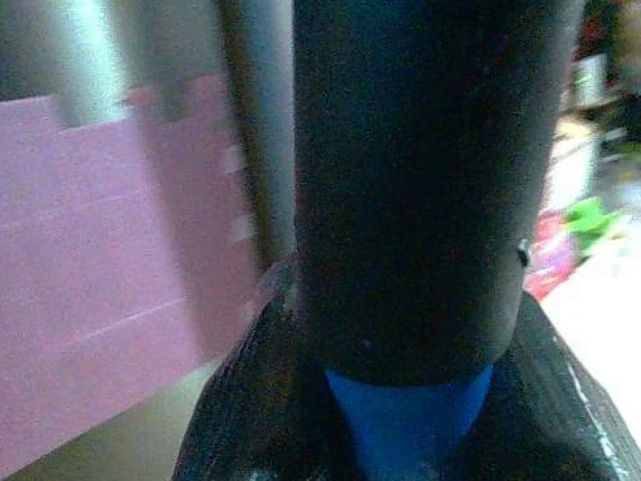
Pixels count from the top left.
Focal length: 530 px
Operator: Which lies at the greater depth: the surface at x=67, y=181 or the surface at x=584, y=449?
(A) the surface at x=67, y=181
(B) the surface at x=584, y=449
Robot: (A)
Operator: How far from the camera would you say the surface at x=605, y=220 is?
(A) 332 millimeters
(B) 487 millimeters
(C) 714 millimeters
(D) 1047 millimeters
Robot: (D)
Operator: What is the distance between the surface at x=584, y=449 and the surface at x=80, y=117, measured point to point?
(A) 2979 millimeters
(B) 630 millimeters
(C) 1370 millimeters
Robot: (B)
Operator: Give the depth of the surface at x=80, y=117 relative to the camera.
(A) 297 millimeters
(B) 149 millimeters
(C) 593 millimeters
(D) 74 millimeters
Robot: (C)
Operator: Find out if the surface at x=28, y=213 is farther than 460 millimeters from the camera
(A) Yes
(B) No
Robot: (A)
